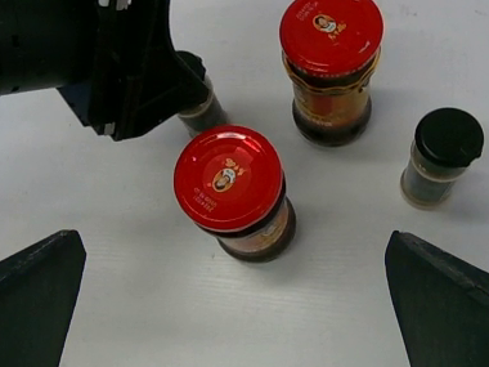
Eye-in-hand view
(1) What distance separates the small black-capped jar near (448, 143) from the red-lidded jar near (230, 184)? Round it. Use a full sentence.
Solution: As the crow flies, the small black-capped jar near (448, 143) to the red-lidded jar near (230, 184) is 14 cm.
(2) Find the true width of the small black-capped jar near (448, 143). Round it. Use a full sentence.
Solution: The estimated width of the small black-capped jar near (448, 143) is 4 cm.
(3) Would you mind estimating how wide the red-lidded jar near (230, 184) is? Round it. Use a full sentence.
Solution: Side to side, the width of the red-lidded jar near (230, 184) is about 6 cm.
